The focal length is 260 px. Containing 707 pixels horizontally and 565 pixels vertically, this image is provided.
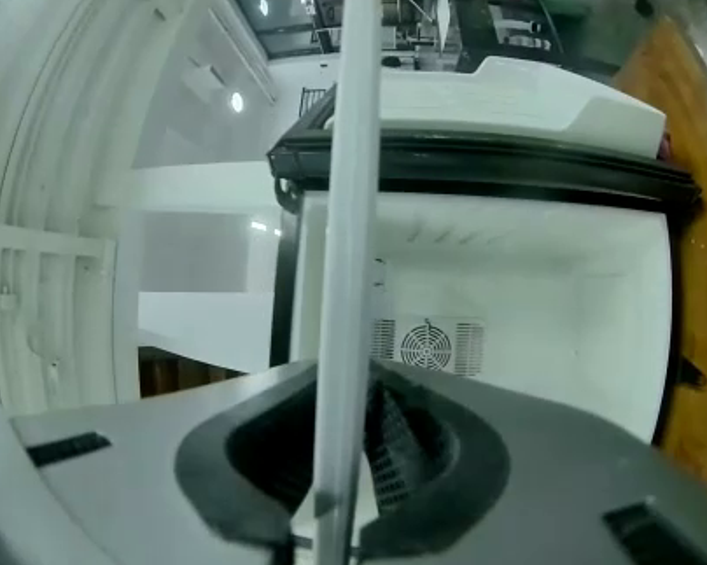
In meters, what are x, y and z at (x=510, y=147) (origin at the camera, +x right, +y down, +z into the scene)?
(0.141, -0.114, 0.194)

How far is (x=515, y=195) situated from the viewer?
23.0 cm

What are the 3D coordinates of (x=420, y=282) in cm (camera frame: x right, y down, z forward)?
(11.5, 0.2, 44.8)

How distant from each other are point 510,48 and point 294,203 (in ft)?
3.750

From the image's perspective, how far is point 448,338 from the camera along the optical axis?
17.43 inches

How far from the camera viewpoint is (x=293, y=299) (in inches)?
10.20

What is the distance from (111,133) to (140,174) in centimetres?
55.0

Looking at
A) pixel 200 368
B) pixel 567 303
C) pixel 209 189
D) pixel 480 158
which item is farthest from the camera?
pixel 200 368

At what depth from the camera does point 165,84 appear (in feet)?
4.287

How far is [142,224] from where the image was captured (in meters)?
1.443

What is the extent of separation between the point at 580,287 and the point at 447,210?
1.140 ft

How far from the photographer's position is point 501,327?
0.434 m

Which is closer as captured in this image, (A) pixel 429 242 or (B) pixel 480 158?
(B) pixel 480 158

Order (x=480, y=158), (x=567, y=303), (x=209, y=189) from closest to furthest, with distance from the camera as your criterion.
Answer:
(x=480, y=158) < (x=567, y=303) < (x=209, y=189)

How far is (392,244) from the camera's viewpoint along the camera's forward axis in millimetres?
413

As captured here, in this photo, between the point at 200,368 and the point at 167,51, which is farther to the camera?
the point at 200,368

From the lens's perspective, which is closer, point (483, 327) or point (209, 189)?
point (483, 327)

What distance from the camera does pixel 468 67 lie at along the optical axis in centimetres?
77.4

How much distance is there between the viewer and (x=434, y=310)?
44.5cm

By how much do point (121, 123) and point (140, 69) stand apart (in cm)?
48.1

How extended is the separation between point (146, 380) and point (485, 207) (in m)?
2.499

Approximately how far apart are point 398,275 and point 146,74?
225.7 cm

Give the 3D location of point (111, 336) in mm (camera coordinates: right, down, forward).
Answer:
(-1497, 406, 1317)
